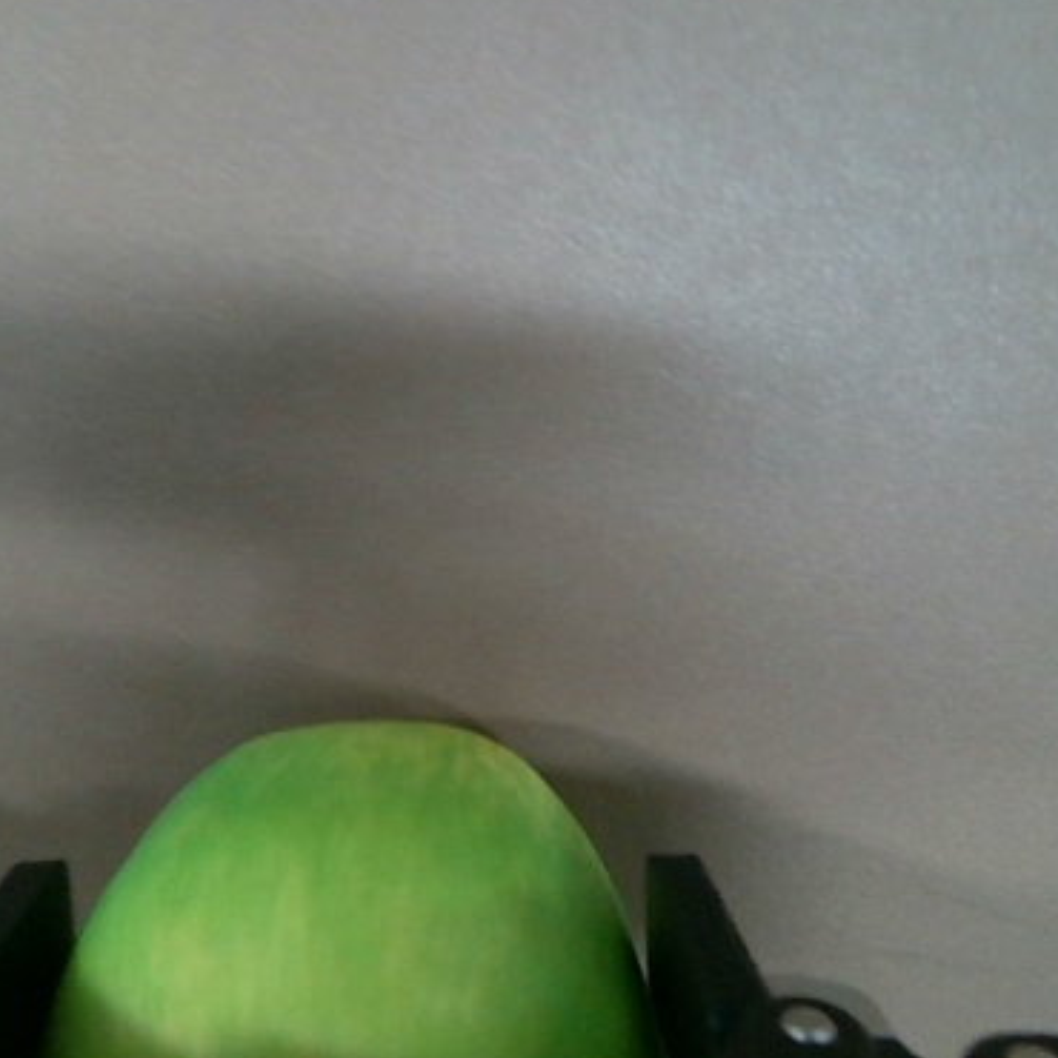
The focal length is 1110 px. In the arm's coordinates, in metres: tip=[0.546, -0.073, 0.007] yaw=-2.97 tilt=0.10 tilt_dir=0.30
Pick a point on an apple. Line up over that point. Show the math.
Apple: at (358, 956)
Spot straight below the gripper: (365, 874)
Error right in the image ≈ 0.007 m
Error up in the image ≈ 0.018 m (measured in the arm's xy plane; from this camera angle, the point appears below the landing spot)
Image right, in the arm's axes = (cos(yaw), sin(yaw)) = (cos(-2.97), sin(-2.97)) = (-0.985, -0.171)
Image up, in the arm's axes = (-sin(yaw), cos(yaw)) = (0.171, -0.985)
Move = error right * image right + error up * image up = 0.007 * (-0.985, -0.171) + 0.018 * (0.171, -0.985) = (-0.004, -0.019) m
Goal = tip + move = (0.546, -0.073) + (-0.004, -0.019) = (0.542, -0.092) m
Length of the move = sqrt((-0.004)^2 + (-0.019)^2) = 0.019 m
Already lined up (within 0.02 m)? 0.019 < 0.02, so yes
